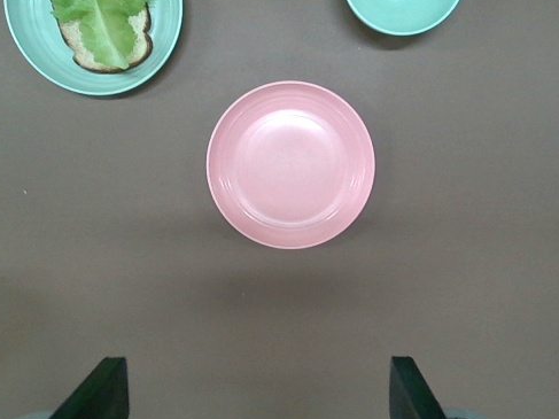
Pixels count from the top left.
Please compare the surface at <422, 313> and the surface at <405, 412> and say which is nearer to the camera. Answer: surface at <405, 412>
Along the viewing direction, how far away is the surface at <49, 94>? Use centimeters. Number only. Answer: 52.9
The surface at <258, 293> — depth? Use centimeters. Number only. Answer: 57.0
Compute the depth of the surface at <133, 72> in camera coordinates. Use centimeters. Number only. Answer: 51.7
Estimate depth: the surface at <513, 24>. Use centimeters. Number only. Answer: 50.7
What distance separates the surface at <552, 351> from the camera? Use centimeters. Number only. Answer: 57.8
